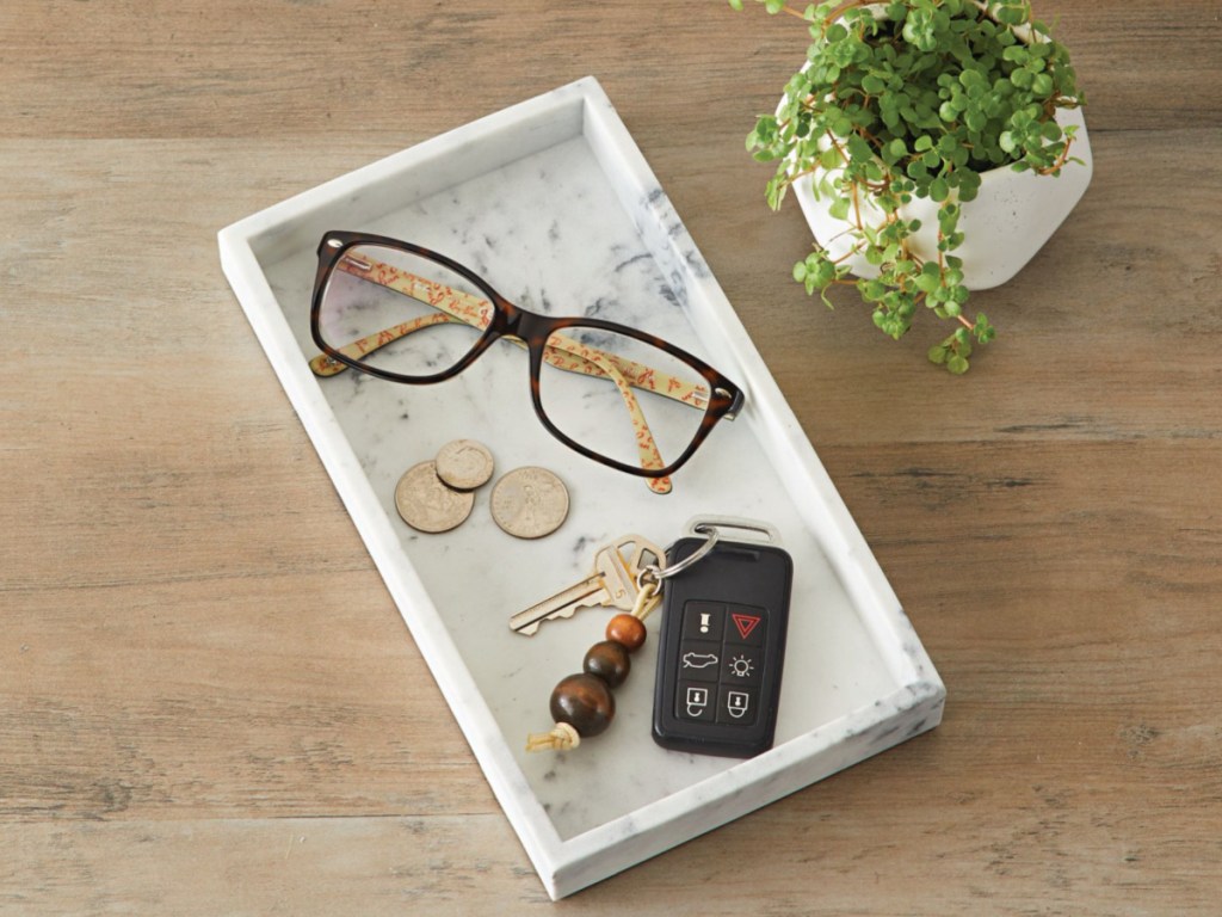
[INFO] camera range to the eyeglasses seen at (x=567, y=354): 75.3 centimeters
[INFO] depth at pixel (x=208, y=743): 71.8 centimeters
[INFO] the white marble tray seen at (x=758, y=463) z-depth: 74.4 centimeters
